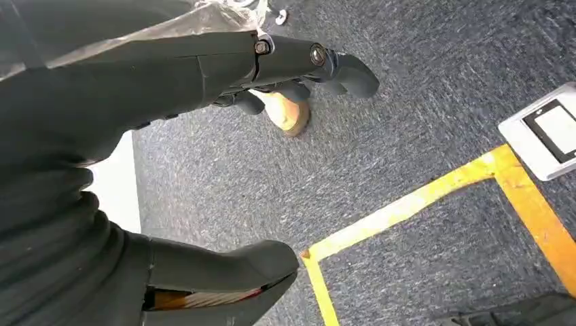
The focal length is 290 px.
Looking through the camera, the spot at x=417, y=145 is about 59 cm away.
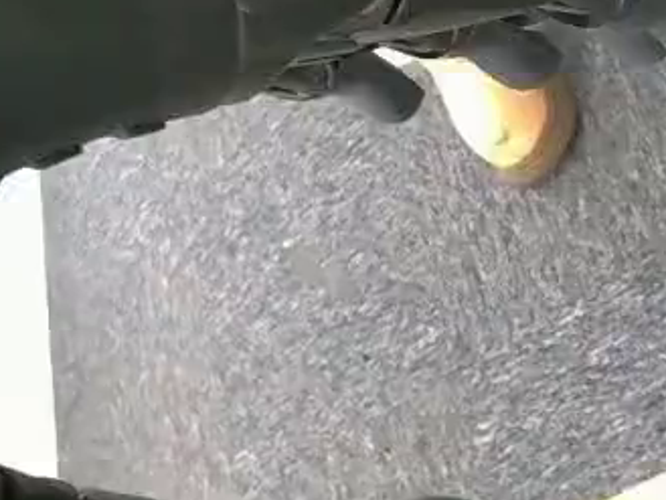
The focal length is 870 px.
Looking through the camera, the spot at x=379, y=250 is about 96 cm away.
